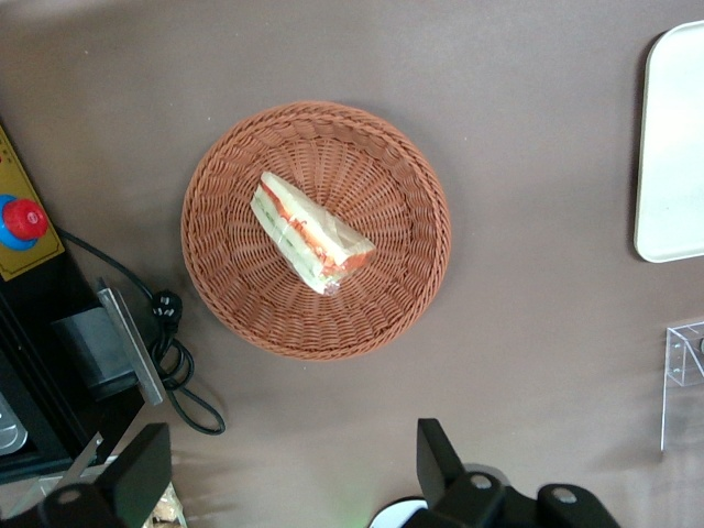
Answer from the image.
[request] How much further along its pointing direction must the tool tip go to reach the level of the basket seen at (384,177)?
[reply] Something like 33.0cm.
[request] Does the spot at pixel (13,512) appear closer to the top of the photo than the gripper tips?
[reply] No.
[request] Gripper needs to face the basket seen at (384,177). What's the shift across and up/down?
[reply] Move the gripper 4.7cm right and 10.1cm up.
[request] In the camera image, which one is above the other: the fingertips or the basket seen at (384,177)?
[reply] The basket seen at (384,177) appears above the fingertips in the camera image.
